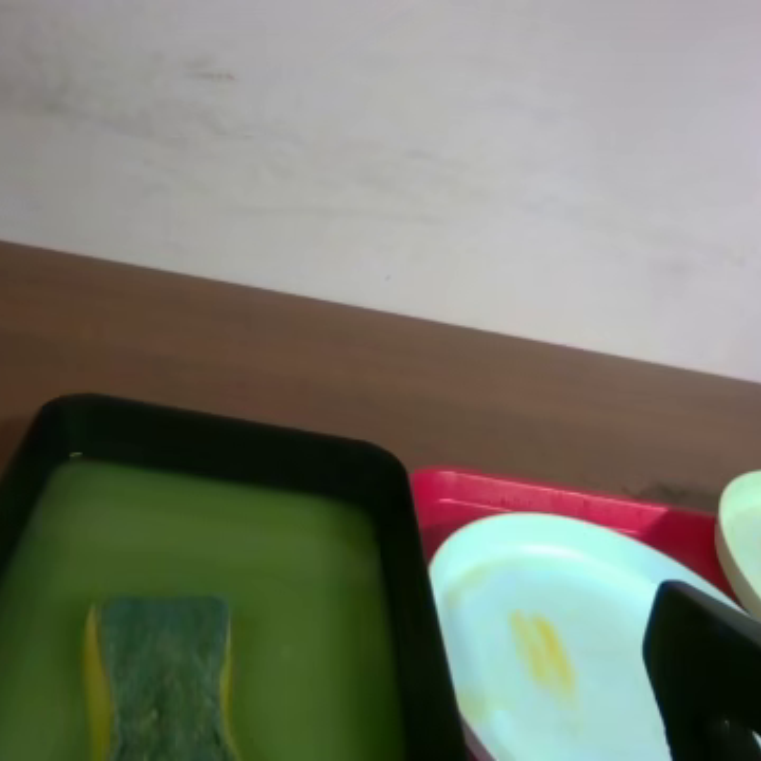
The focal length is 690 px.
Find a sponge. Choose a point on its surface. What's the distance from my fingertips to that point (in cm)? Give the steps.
Where the fingertips would meet: pixel (307, 624), depth: about 9.5 cm
Sponge: pixel (155, 637), depth: about 25.8 cm
Forward = object depth - fingertip depth = 25.8 - 9.5 = 16.3 cm
Right of the fingertips: about -5.9 cm
Down from the fingertips: about 6.3 cm
Straight-line distance = sqrt(forward^2 + right^2 + down^2) = sqrt(16.3^2 + (-5.9)^2 + 6.3^2) = 18.4 cm
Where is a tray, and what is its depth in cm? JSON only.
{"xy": [140, 483], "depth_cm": 35.9}
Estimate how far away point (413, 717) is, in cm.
27.1
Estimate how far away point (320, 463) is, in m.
0.375
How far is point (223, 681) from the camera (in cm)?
25.3
